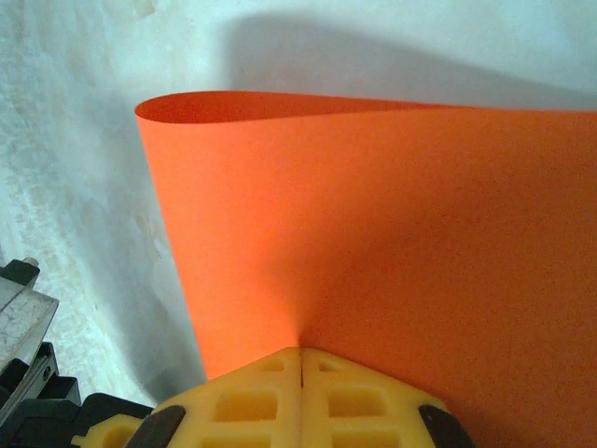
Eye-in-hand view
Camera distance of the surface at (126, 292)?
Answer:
17.9 centimetres
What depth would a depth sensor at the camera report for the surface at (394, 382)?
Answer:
7.2 centimetres
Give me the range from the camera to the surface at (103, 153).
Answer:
15.7 centimetres
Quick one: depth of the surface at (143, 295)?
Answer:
16.4 centimetres
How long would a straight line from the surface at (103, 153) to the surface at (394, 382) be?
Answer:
14.7 centimetres
